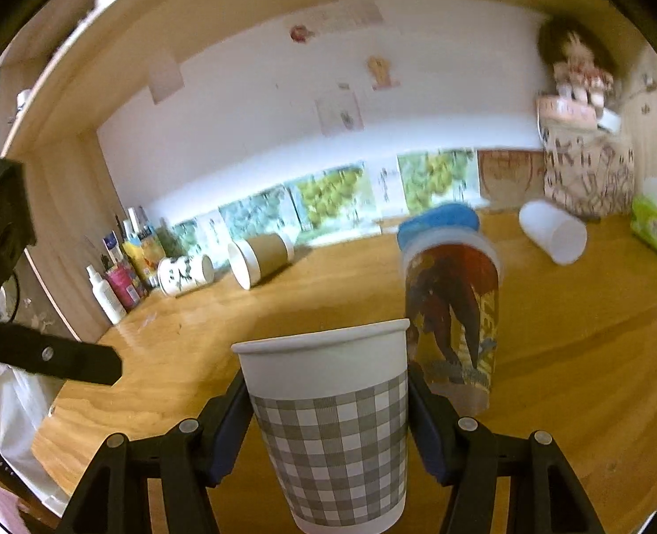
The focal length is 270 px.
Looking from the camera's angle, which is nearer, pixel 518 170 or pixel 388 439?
pixel 388 439

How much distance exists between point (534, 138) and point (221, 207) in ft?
2.120

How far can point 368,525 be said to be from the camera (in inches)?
2.56

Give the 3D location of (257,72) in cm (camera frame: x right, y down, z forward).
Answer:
(-12.6, -35.6, 39.2)

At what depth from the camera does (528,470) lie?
0.141 feet

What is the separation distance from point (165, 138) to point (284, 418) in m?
0.596

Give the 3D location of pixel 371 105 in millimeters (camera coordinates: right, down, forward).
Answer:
(72, -282, 412)

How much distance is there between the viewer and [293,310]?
30.2 centimetres

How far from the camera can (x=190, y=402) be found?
212 millimetres

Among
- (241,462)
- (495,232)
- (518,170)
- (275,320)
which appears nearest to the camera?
(241,462)

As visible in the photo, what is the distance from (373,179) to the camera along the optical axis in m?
0.477

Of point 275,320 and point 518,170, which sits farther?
point 518,170

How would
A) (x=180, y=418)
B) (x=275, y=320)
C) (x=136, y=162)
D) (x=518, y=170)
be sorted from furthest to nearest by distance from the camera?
(x=136, y=162)
(x=518, y=170)
(x=275, y=320)
(x=180, y=418)

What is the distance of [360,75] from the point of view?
15.19 inches

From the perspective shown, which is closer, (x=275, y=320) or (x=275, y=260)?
(x=275, y=320)

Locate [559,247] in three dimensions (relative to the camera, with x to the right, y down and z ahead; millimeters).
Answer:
(261, -32, 229)

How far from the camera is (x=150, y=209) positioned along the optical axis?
20.95 inches

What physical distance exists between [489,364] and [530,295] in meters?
0.147

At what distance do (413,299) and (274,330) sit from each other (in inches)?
6.36

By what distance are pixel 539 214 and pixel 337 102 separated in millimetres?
359

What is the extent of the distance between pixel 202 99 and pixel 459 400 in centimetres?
58.6

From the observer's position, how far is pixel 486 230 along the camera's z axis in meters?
0.353

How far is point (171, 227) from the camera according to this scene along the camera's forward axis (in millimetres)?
552
